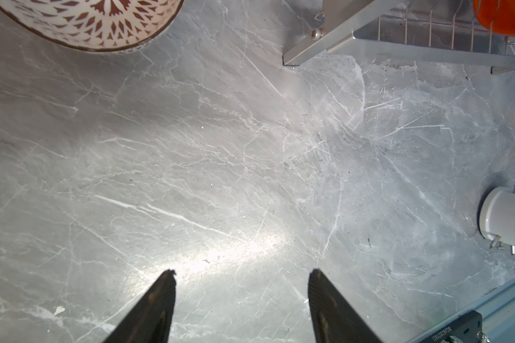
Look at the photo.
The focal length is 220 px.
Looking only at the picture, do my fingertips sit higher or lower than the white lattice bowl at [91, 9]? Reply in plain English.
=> In the picture, the fingertips appear lower than the white lattice bowl at [91, 9].
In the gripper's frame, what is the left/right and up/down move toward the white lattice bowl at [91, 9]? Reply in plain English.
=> Lining up the fingers on the white lattice bowl at [91, 9] means moving them 11.2 cm to the left and 10.8 cm up.
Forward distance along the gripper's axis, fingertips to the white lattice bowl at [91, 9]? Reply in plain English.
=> The approach depth from the fingertips to the white lattice bowl at [91, 9] is about 12.8 cm.
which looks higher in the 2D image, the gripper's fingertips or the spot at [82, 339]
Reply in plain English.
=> The gripper's fingertips are higher in the 2D image.
